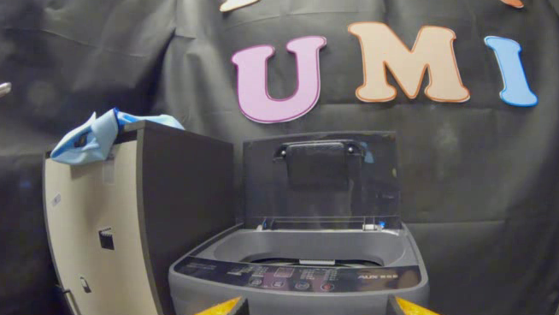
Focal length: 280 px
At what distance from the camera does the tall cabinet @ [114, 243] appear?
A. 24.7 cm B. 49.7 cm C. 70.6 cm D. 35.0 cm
D.

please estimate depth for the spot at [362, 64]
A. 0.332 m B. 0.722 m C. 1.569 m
B.

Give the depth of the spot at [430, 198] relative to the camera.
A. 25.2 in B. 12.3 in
A.

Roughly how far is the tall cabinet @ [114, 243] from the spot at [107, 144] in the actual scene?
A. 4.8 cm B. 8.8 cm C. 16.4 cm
C.

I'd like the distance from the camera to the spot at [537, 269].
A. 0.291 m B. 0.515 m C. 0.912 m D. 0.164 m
B.

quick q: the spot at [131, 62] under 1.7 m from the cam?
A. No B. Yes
B.

